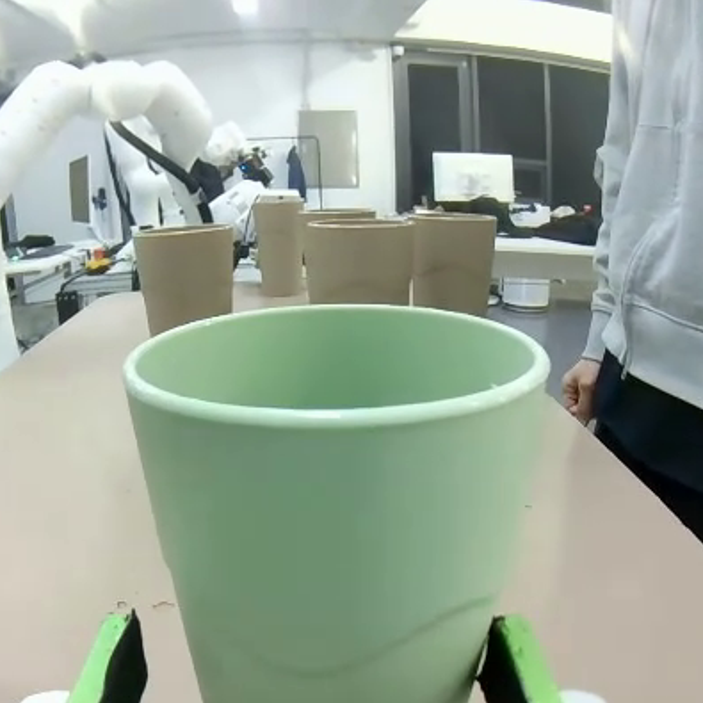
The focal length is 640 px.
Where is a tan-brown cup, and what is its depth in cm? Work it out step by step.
Position in the image: (184, 260)
Endpoints: (141, 283), (231, 272)
Apparent size = √((231 - 141)² + (283 - 272)²) = 91 px
Real size ≈ 7.8 cm
Distance = focal length × real size / apparent size = 640 × 7.8 / 91 = 54.9 cm
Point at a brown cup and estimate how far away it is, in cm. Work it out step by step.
Position in the image: (358, 260)
Endpoints: (306, 260), (411, 262)
Apparent size = √((411 - 306)² + (262 - 260)²) = 105 px
Real size ≈ 8.4 cm
Distance = focal length × real size / apparent size = 640 × 8.4 / 105 = 51.2 cm
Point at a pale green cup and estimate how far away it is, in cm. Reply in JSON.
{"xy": [342, 452], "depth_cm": 7.8}
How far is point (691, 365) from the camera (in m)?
0.53
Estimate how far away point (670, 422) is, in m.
0.58
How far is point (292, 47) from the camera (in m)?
5.01
